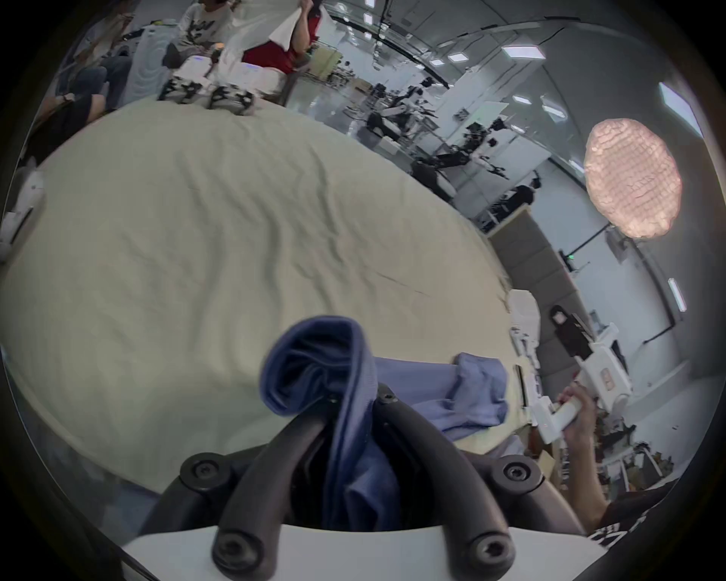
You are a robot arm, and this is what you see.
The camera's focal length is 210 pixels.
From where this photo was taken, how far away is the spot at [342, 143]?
0.732 m
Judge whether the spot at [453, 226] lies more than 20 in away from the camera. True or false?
true
